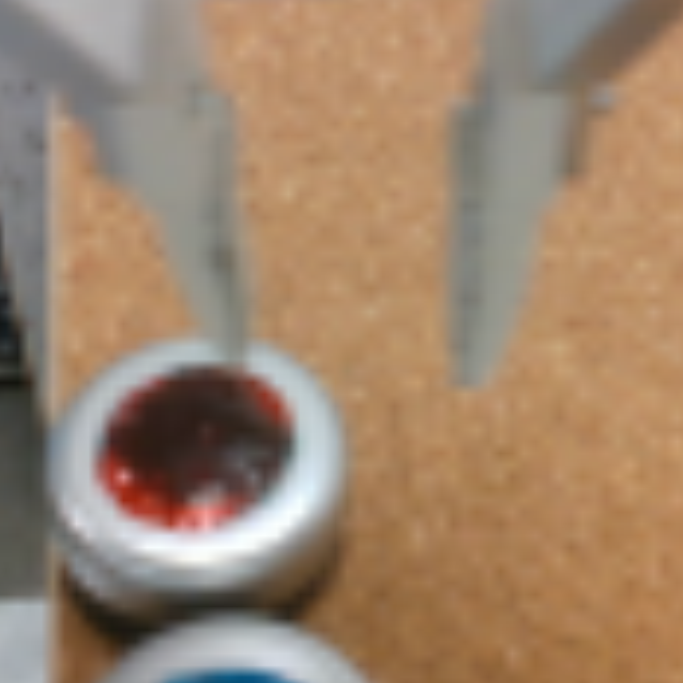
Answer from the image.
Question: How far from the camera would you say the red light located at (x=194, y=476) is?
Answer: roughly 10.7 inches

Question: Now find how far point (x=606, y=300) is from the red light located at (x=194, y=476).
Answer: roughly 5.6 inches

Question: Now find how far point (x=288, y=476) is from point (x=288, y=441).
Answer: roughly 0.3 inches

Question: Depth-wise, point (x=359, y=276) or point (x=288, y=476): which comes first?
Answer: point (x=288, y=476)

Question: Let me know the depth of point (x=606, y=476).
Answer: roughly 12.6 inches

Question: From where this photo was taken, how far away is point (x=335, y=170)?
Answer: roughly 15.0 inches

